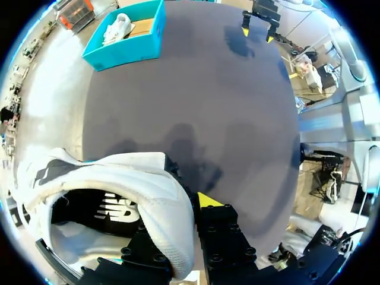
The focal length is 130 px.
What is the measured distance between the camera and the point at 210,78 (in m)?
0.408

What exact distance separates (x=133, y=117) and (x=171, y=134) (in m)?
0.148

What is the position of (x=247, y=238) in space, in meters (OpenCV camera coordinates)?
(0.268, 0.428, 0.414)

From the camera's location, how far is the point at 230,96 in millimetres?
411

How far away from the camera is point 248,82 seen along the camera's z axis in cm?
41.5

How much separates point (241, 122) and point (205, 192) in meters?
0.276

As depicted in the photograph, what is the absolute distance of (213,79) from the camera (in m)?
0.409

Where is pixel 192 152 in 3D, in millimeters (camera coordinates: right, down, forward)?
(11, 22, 405)

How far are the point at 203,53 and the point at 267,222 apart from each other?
2.625ft

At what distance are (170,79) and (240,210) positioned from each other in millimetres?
555

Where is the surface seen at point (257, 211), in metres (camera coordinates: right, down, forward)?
(0.288, 0.277, 0.414)

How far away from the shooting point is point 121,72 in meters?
0.394

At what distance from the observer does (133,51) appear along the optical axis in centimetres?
32.8

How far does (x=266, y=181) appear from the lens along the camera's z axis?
0.416 meters

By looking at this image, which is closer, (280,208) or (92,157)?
(92,157)

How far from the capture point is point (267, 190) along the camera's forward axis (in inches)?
16.39

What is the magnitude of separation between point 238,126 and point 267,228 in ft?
1.679

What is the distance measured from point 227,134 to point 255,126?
4.74 inches

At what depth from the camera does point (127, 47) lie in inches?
11.81
